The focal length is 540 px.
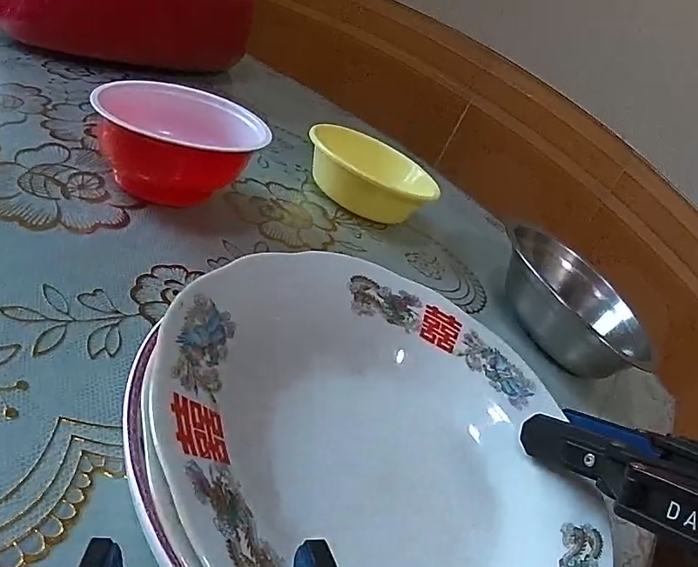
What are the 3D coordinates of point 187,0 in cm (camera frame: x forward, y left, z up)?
(52.4, 15.2, 32.8)

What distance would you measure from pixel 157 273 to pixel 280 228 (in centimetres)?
11.6

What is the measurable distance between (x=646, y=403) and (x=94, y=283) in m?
0.507

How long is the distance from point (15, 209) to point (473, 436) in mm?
275

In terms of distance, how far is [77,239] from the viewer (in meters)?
0.264

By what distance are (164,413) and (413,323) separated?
150 mm

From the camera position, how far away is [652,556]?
30.2cm

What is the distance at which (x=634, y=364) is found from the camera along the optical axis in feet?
1.209

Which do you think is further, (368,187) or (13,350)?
(368,187)

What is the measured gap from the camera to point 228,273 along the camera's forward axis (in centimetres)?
19.9

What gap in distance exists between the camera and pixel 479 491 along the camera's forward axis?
0.739 ft

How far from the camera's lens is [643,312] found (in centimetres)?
116.9

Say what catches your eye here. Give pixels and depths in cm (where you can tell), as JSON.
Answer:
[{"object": "red bowl", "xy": [182, 141]}, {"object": "yellow bowl", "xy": [373, 171]}, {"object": "red lidded electric pot", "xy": [125, 2], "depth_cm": 48.4}, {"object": "steel bowl", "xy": [573, 310]}]

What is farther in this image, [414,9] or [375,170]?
[414,9]

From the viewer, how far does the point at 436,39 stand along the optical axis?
1.333m

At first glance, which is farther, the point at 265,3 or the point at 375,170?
the point at 265,3

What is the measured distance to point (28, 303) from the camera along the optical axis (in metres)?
0.212

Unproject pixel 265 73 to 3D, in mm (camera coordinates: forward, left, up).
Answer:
(743, 104, 314)
